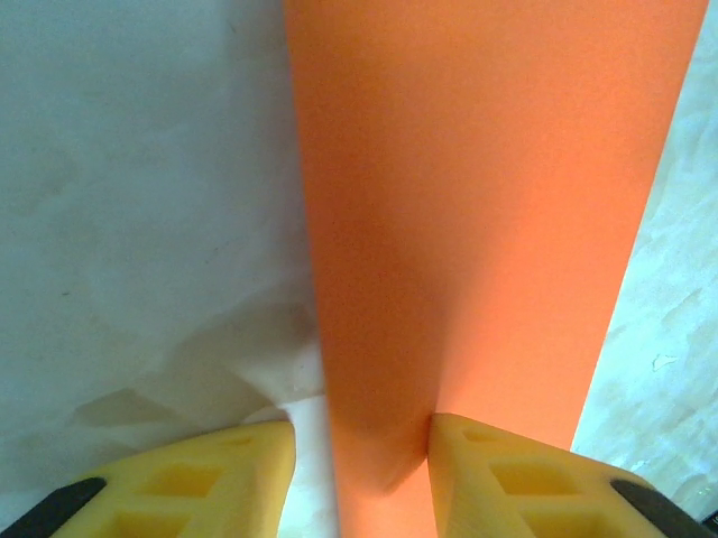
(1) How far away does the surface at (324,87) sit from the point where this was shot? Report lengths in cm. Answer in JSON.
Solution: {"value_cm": 6.1}
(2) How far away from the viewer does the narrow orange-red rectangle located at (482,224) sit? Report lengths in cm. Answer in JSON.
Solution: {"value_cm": 8.4}
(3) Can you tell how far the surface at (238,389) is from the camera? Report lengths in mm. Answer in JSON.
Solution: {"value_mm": 80}
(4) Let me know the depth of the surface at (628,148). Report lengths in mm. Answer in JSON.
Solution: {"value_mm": 95}
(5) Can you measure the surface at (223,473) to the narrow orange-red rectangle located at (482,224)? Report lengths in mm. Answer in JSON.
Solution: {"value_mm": 62}
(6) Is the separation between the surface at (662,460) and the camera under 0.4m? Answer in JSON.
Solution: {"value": true}
